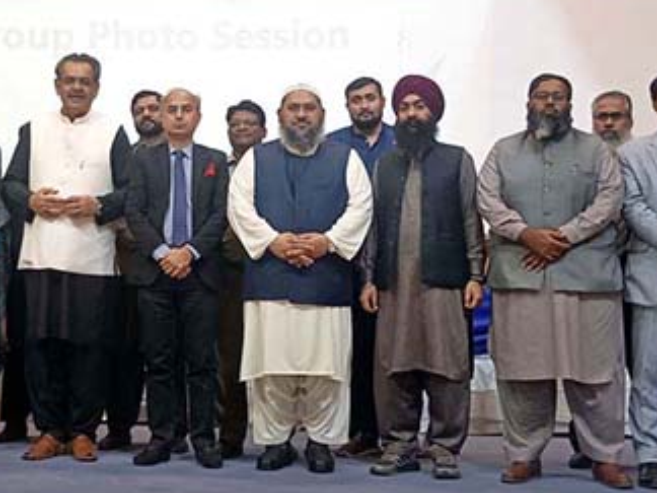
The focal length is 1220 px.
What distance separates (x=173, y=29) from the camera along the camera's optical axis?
6.80 metres

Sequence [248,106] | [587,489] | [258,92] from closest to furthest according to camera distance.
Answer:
[587,489]
[248,106]
[258,92]

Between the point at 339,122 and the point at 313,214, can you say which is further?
the point at 339,122

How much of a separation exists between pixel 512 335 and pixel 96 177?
4.86 ft

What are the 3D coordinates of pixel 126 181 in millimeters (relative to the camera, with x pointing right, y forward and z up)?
(-693, 4149, 223)

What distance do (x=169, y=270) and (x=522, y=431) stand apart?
1.25m

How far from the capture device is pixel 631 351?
4.19m

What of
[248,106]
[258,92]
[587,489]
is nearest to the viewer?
[587,489]

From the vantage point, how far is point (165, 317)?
4126mm

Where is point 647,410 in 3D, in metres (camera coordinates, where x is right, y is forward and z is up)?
(0.99, 3.94, -0.51)

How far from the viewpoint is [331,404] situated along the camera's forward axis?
13.2ft

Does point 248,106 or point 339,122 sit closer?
point 248,106

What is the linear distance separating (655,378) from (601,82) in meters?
3.42

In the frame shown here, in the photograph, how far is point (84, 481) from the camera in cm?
359

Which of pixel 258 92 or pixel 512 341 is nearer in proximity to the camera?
pixel 512 341

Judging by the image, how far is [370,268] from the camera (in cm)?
413

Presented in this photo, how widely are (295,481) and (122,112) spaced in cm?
353

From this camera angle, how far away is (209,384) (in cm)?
412

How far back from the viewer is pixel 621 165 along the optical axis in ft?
13.1

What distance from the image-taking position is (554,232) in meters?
3.88

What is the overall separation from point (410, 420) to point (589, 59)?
3636mm

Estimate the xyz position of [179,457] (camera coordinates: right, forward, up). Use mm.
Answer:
(-510, 4153, -722)

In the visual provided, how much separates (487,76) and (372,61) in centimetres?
66
